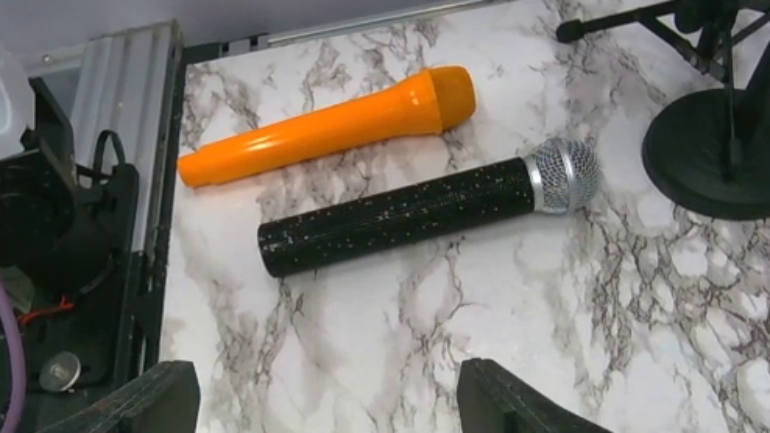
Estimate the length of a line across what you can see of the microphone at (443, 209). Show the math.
True span: about 22.7 cm
Edge pixels: (263, 262), (597, 164)
Apparent span = sqrt((597 - 263)^2 + (262 - 164)^2) = 348 px
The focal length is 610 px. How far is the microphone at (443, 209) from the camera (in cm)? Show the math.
Depth = focal length * true span / apparent span = 610 * 22.7 / 348 = 39.8 cm
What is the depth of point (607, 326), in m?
0.380
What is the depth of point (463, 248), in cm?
42.6
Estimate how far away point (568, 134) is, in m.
0.460
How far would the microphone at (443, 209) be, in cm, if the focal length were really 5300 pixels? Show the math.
Depth = focal length * true span / apparent span = 5300 * 22.7 / 348 = 345.7 cm
